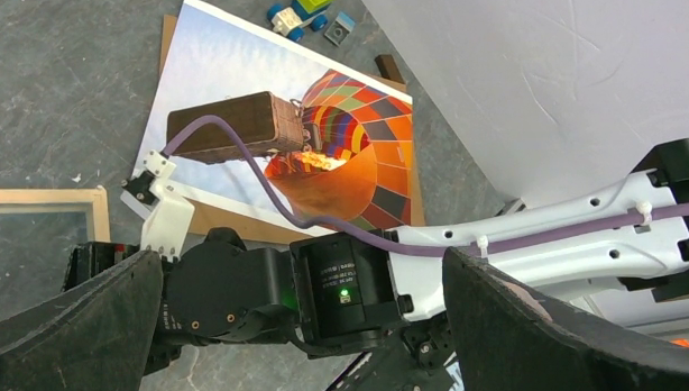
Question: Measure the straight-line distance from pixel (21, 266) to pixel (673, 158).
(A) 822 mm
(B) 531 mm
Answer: B

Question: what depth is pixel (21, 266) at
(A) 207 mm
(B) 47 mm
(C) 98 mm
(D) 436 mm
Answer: D

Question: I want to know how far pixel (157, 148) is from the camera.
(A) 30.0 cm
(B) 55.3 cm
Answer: B

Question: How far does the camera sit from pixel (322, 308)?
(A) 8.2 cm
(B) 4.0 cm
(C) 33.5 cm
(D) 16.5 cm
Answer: C

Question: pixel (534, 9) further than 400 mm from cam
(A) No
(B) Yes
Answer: B

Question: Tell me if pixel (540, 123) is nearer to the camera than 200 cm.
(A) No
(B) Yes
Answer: B

